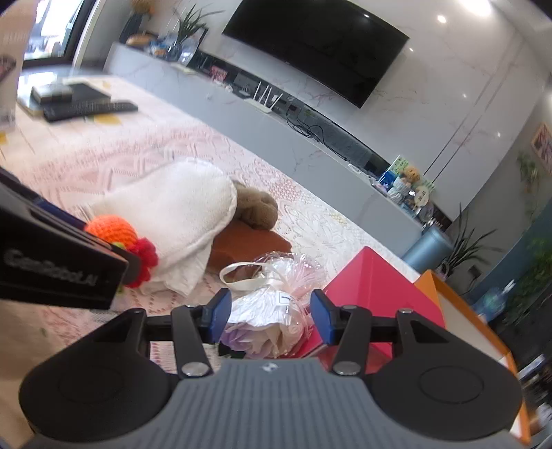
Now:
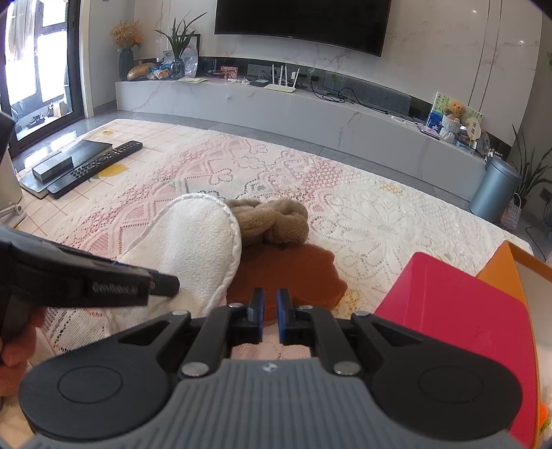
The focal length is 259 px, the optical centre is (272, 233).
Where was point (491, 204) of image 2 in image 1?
[419, 265]
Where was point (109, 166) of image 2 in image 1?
[105, 115]
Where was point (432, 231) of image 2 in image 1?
hidden
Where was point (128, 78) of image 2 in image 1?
[127, 43]
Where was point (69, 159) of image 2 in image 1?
[70, 94]
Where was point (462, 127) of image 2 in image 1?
[412, 192]
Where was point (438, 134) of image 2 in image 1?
[387, 192]
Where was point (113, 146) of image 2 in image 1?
[111, 99]
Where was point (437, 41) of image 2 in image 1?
[417, 111]
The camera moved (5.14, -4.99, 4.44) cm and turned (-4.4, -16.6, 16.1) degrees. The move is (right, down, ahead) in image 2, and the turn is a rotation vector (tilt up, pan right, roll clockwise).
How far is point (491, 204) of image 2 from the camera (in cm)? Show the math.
Match in image 1: (419, 265)
Lens distortion: too large to triangulate
Depth by eye ≈ 113.1 cm
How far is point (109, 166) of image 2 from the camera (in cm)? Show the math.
Match in image 1: (105, 115)
Lens distortion: too large to triangulate
Depth by eye ≈ 40.8 cm
